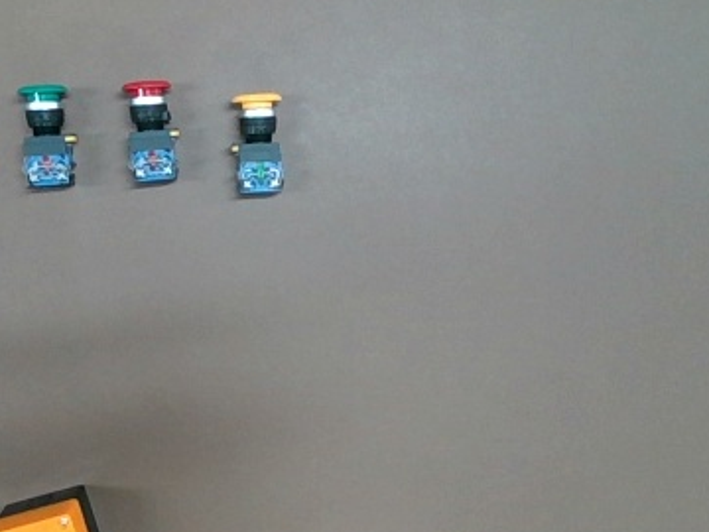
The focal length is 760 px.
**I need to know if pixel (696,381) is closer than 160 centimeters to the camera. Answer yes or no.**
yes

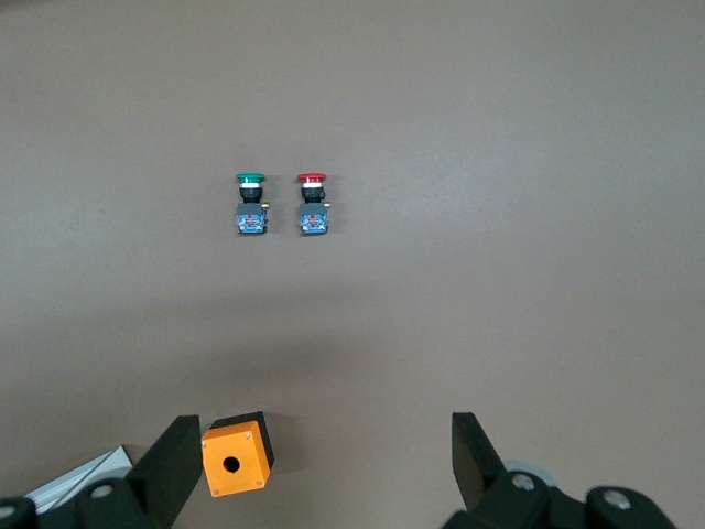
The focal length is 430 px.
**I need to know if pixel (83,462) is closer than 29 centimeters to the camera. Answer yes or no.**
no

